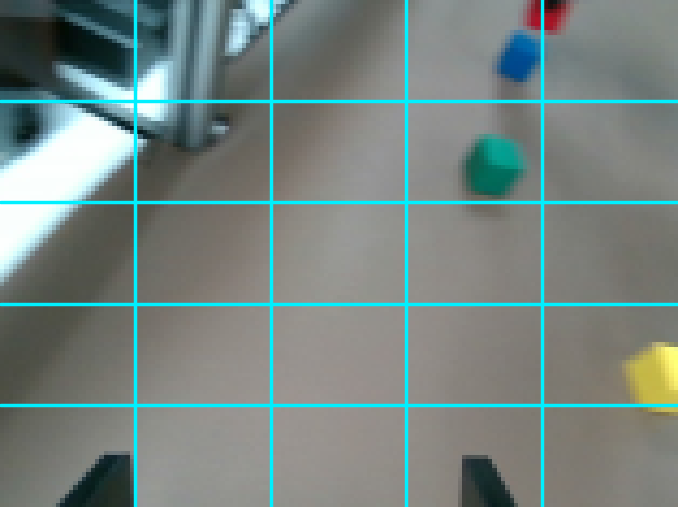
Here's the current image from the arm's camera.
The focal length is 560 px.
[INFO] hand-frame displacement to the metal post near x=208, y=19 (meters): left 0.09, up 0.23, forward 0.30
